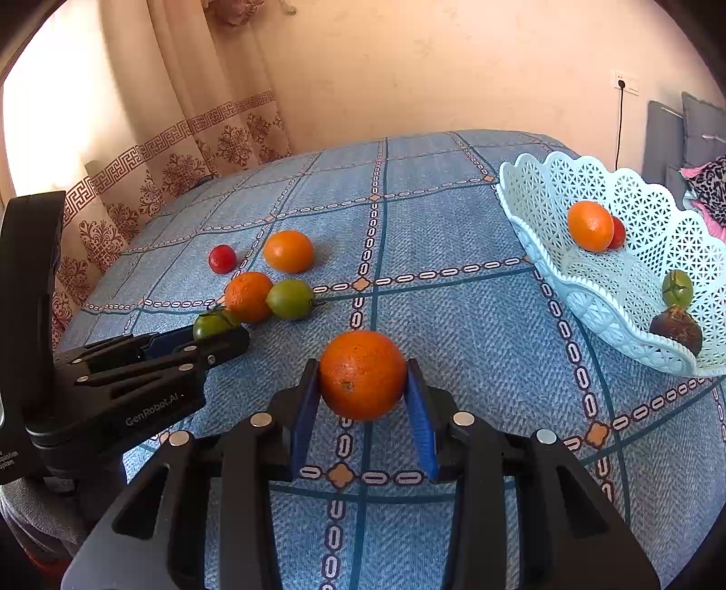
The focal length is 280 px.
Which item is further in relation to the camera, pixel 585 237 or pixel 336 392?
pixel 585 237

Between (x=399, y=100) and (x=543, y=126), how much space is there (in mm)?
600

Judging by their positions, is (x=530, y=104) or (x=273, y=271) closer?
(x=273, y=271)

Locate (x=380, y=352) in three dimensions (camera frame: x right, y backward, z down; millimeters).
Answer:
(8, -108, 21)

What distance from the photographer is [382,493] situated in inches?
4.08

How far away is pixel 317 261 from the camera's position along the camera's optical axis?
0.23 meters

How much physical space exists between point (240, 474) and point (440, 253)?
189 millimetres

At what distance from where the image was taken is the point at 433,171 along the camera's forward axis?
0.991 ft

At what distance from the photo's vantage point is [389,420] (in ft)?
0.42

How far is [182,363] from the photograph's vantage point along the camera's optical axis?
4.33 inches

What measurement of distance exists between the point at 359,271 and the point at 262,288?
7.2 centimetres

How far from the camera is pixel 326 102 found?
2.979ft

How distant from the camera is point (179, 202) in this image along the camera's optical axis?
0.48 m

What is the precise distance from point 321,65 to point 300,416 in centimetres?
117.5

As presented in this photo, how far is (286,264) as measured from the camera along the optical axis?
21.3cm

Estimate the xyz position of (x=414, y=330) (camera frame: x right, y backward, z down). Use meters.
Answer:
(0.032, -0.163, 0.019)

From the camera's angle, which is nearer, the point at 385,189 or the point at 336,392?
the point at 336,392

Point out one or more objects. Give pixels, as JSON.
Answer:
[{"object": "lace basket", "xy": [590, 290]}]
